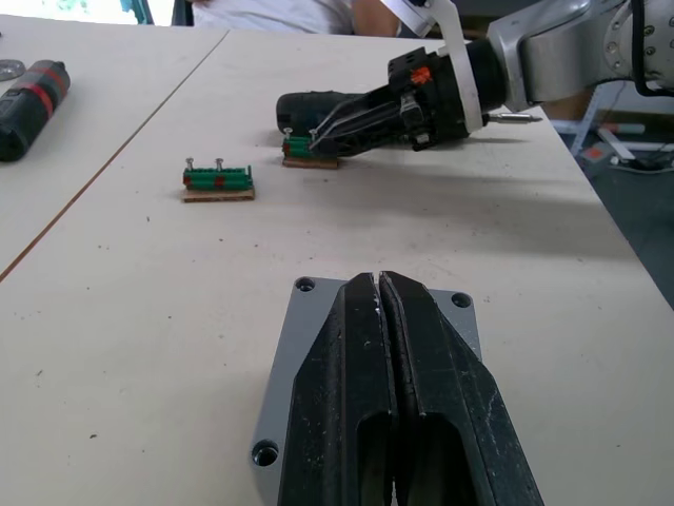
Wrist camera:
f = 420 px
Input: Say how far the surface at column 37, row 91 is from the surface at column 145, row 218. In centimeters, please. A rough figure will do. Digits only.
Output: 19
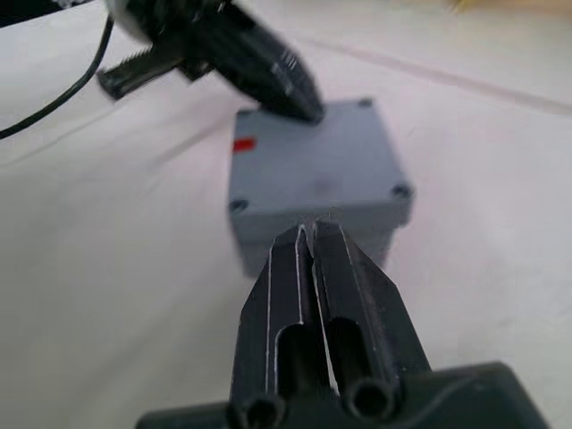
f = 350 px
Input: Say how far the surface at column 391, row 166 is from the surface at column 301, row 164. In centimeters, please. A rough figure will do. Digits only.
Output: 3
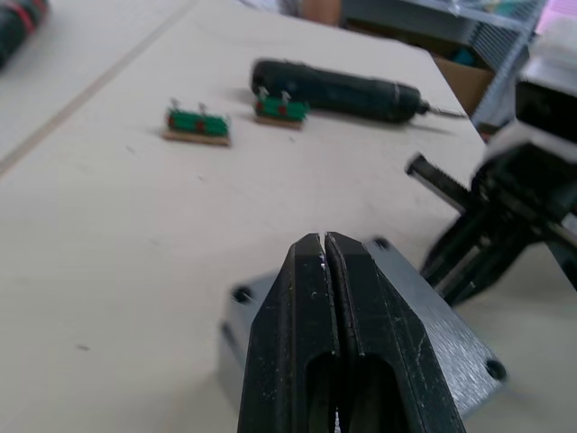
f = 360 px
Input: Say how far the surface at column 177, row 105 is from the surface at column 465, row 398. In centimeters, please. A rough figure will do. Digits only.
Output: 29
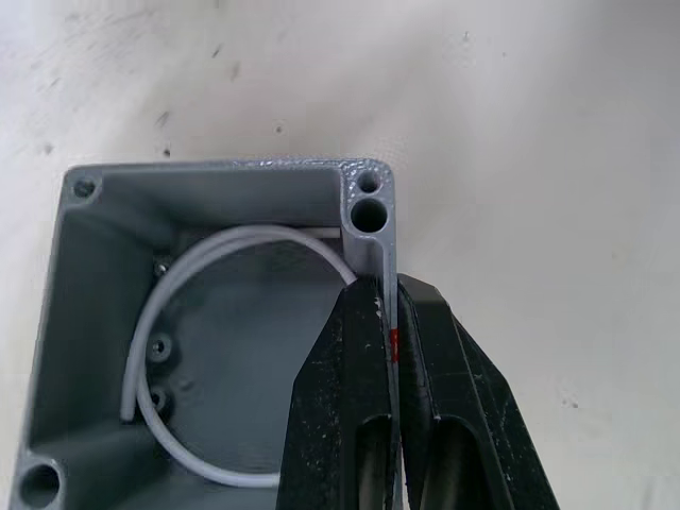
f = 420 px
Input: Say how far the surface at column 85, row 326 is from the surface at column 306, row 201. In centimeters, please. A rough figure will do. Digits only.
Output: 6
